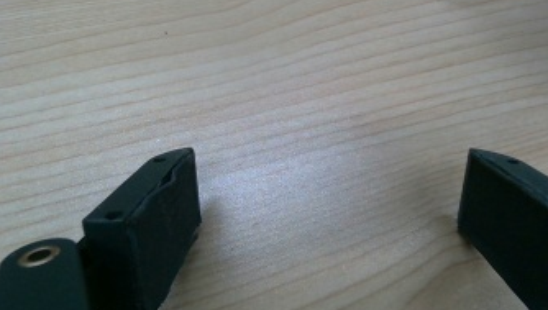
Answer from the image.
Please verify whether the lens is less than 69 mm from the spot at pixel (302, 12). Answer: No
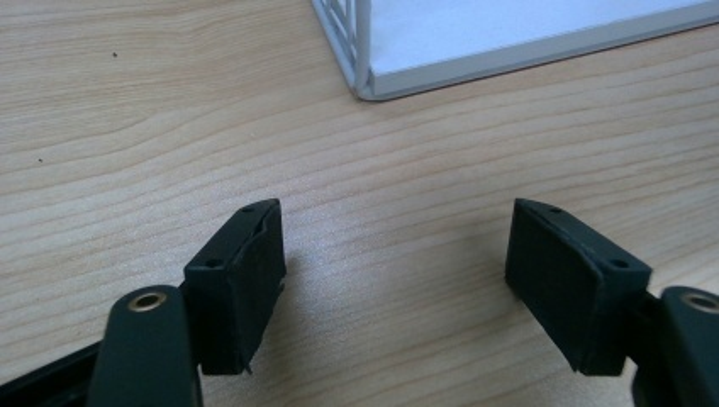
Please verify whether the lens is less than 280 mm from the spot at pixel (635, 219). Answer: Yes
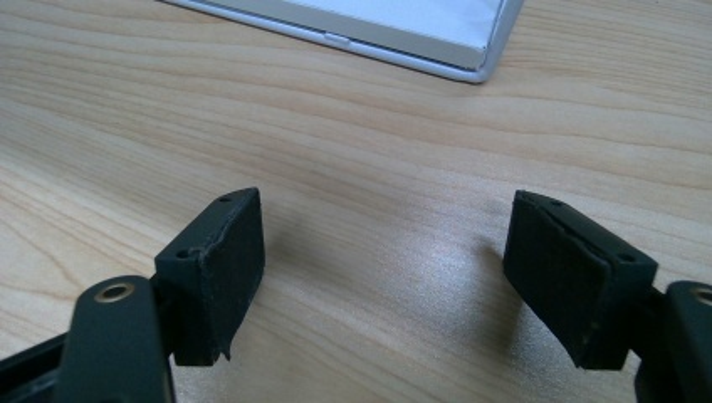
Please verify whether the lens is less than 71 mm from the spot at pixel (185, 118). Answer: No
